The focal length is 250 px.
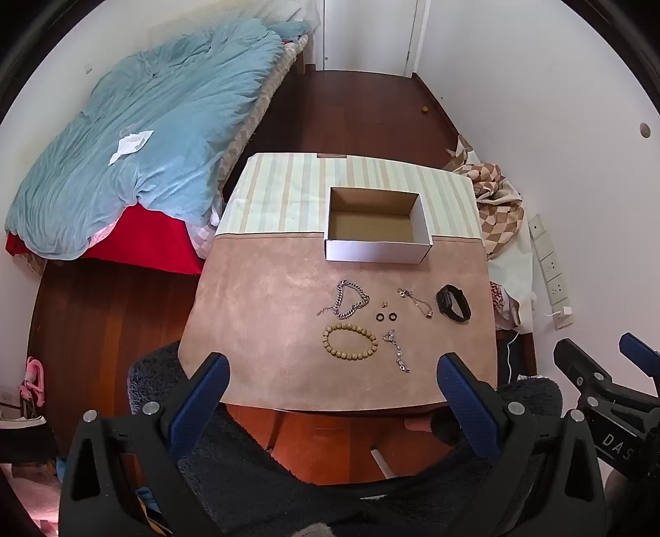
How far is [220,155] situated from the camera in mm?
520

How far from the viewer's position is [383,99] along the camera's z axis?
61.51 inches

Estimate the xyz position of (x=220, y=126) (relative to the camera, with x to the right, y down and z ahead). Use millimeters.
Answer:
(-275, -379, 498)

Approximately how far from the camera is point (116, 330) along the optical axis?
31.68 inches

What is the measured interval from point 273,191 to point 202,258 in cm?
31.5

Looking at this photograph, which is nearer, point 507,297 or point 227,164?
point 227,164

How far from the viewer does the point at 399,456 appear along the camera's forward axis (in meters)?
0.675

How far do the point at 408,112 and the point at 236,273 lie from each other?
1770 millimetres

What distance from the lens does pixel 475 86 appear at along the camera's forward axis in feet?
3.138

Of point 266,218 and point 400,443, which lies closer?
point 266,218

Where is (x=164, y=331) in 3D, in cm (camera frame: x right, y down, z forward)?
(-65.9, 20.4, 82.9)

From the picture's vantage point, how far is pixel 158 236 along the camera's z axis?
1.863ft

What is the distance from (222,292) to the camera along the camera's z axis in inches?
16.97

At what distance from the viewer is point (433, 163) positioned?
1251 mm

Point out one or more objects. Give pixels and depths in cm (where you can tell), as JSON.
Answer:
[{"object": "black smart band", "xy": [453, 307]}, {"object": "wooden bead bracelet", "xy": [350, 342]}, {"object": "empty white cardboard box", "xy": [377, 248], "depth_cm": 41.2}, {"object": "chunky silver chain", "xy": [348, 299]}, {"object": "small table", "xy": [268, 330], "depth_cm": 40.6}, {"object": "tiny earring", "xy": [383, 305], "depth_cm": 42.4}]

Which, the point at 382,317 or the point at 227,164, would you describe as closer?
the point at 382,317

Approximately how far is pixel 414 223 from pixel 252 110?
663 millimetres

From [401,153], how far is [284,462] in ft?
5.092
